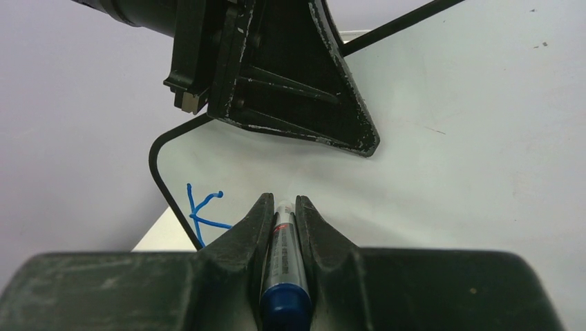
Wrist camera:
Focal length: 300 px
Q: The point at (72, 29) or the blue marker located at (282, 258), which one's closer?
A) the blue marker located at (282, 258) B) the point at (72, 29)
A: A) the blue marker located at (282, 258)
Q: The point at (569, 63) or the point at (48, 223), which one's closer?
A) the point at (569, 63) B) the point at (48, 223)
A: A) the point at (569, 63)
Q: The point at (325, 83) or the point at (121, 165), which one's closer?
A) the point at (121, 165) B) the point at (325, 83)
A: B) the point at (325, 83)
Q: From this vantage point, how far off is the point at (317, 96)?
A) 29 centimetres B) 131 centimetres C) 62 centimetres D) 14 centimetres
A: D) 14 centimetres
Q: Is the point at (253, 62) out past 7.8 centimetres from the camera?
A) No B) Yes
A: B) Yes
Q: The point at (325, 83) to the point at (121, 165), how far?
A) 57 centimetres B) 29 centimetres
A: A) 57 centimetres
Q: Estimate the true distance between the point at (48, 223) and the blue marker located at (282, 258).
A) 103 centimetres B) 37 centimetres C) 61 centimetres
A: C) 61 centimetres
